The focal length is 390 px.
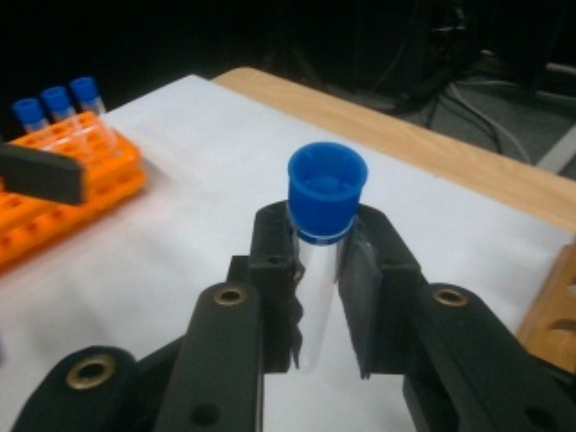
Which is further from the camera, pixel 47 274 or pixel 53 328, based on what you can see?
pixel 47 274

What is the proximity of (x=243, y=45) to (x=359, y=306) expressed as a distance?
160.1cm

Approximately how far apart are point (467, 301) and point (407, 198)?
292 millimetres

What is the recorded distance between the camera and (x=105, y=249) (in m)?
0.334

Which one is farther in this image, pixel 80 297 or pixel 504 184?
pixel 504 184

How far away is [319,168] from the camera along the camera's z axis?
8.2cm

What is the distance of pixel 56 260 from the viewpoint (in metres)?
0.329

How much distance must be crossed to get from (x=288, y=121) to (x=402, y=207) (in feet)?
0.620

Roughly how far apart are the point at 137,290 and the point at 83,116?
0.735 feet

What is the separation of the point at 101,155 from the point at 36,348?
0.171 metres

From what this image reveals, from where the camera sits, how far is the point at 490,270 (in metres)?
0.288

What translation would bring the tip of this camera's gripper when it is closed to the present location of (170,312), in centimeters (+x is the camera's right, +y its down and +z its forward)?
(-9.2, 6.4, 17.0)

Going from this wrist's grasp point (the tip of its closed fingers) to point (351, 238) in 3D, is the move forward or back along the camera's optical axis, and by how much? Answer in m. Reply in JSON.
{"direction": "back", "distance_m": 0.023}

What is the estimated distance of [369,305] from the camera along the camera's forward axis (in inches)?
3.12

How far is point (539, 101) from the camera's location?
65.15 inches

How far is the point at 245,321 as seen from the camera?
0.063m

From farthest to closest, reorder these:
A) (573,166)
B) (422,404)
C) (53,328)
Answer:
(573,166)
(53,328)
(422,404)

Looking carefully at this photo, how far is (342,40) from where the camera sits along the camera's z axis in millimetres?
1498

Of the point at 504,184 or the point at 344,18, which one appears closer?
the point at 504,184

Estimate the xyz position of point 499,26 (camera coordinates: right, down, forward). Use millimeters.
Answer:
(930, -837, 1732)

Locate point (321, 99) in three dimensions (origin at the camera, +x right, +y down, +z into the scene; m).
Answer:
(0.046, -0.160, 0.541)

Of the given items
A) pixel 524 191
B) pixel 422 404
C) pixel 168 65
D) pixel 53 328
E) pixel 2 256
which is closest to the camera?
pixel 422 404

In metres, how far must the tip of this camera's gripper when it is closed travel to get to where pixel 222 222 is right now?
0.243

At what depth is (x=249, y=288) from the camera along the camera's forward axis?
0.070 metres

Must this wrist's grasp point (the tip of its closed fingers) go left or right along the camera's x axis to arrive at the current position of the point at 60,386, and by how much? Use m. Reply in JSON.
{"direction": "left", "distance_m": 0.038}

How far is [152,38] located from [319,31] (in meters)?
0.666

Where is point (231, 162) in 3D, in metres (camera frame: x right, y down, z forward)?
(-0.060, -0.056, 0.414)
